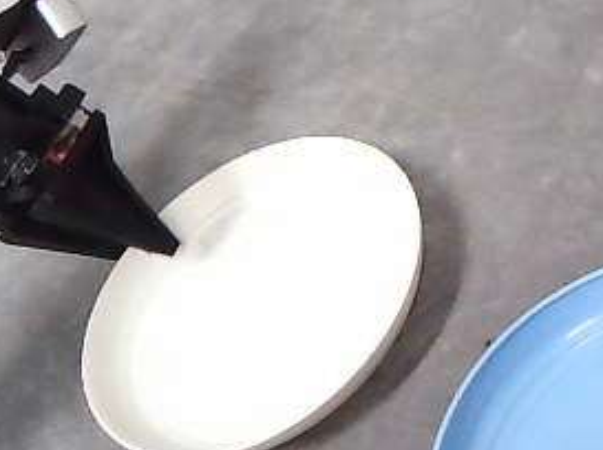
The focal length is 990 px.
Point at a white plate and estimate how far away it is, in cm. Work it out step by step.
Position in the image: (259, 294)
Edges: (116, 442), (396, 163)
Apparent size = sqrt((396 - 116)^2 + (442 - 163)^2) = 395 px
Real size ≈ 19.6 cm
Depth = focal length * real size / apparent size = 990 * 19.6 / 395 = 49.1 cm
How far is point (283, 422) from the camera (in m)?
0.459
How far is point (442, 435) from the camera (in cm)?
40.4
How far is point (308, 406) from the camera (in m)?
0.455
